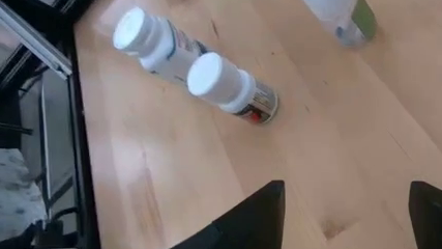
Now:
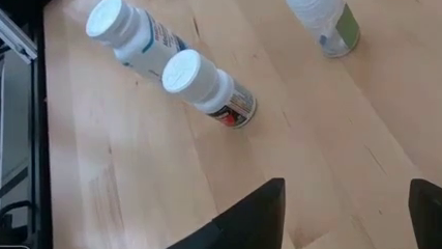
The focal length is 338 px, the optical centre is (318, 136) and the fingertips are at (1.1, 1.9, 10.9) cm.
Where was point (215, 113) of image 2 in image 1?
[240, 112]
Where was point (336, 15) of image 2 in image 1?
[351, 5]
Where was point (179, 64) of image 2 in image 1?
[202, 68]
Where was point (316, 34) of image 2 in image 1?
[332, 27]
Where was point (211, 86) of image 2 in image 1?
[234, 87]
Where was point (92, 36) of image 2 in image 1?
[119, 49]
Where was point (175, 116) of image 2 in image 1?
[202, 118]
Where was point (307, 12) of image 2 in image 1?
[322, 5]
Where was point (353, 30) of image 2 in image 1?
[369, 20]
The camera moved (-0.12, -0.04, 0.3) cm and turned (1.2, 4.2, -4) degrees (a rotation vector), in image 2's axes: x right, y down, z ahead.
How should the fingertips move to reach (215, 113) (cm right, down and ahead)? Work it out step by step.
Match in image 1: (240, 112)
Lens distortion: small
Corrected for the turn = (240, 112) rotated by (-1.2, -4.2, 4) degrees = (215, 112)
Disparity in y = 112 - 113 = -1 px, too small to triangulate
Estimated depth ≈ 25.1 cm
Right of the camera = (x - centre x) × depth / focal length = (215 - 318) × 25.1 / 338 = -7.6 cm
Down from the camera = (y - centre y) × depth / focal length = (113 - 136) × 25.1 / 338 = -1.7 cm
From the fingertips = (right, down, depth) - fingertips = (-7.6, -1.7, 25.1) - (1.1, 1.9, 10.9) = (-8.7, -3.6, 14.2) cm
Would closing now pinch that exact spot? no
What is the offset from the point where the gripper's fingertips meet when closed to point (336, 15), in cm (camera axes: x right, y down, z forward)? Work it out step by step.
Match in image 1: (351, 5)
Lens distortion: small
Corrected for the turn = (351, 5) rotated by (-1.2, -4.2, 4) degrees = (335, 15)
Disparity in x = 335 - 336 = -1 px, too small to triangulate
Estimated depth ≈ 22.2 cm
Right of the camera = (x - centre x) × depth / focal length = (336 - 318) × 22.2 / 338 = 1.2 cm
Down from the camera = (y - centre y) × depth / focal length = (15 - 136) × 22.2 / 338 = -7.9 cm
From the fingertips = (right, down, depth) - fingertips = (1.2, -7.9, 22.2) - (1.1, 1.9, 10.9) = (0.1, -9.8, 11.3) cm
Would closing now pinch that exact spot? no
